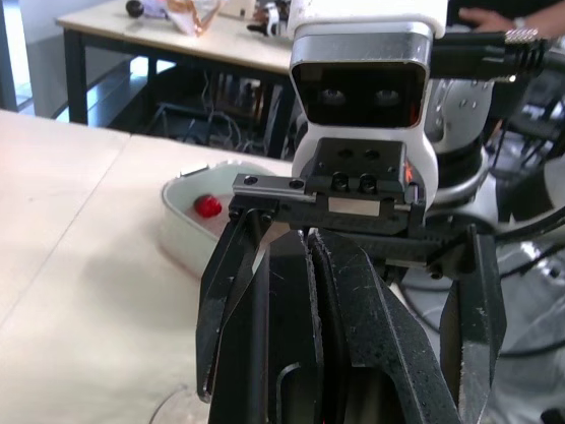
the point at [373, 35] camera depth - 11 centimetres
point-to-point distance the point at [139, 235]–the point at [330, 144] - 36 centimetres
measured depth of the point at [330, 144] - 15 centimetres
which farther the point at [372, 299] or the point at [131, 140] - The point at [131, 140]
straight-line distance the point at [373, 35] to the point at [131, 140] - 60 centimetres
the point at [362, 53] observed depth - 11 centimetres
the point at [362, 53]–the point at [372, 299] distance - 7 centimetres
